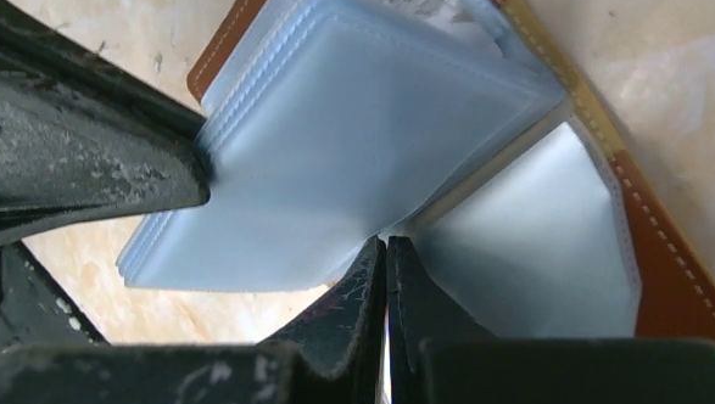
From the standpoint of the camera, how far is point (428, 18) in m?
0.124

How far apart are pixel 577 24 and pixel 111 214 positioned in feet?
0.347

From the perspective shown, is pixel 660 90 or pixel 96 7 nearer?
pixel 660 90

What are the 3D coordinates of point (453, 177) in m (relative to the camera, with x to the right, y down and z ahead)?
(0.024, -0.006, 0.127)

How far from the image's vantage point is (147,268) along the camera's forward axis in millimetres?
126

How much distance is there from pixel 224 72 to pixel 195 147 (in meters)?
0.086

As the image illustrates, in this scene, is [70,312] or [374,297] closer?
[374,297]

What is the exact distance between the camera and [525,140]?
120mm

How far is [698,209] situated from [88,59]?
122mm

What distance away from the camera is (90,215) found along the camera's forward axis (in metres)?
0.107

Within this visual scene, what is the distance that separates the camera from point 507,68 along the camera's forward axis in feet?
0.342

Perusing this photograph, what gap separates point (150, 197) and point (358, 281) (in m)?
0.043

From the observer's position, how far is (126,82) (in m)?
0.098

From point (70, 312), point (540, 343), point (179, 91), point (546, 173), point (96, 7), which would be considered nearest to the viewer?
point (540, 343)

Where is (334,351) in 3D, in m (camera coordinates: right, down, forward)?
(-0.003, 0.021, 0.075)

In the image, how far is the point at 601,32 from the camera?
10.9 centimetres

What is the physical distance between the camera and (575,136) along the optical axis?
0.105 metres

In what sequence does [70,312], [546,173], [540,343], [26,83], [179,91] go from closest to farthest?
[540,343] → [26,83] → [546,173] → [179,91] → [70,312]

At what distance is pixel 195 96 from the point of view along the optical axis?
0.201m

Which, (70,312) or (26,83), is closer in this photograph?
(26,83)

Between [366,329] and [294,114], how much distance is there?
1.55 inches

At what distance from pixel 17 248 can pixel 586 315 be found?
369mm

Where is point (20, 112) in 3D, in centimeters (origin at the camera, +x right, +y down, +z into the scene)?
(-5.5, -1.5, 9.0)
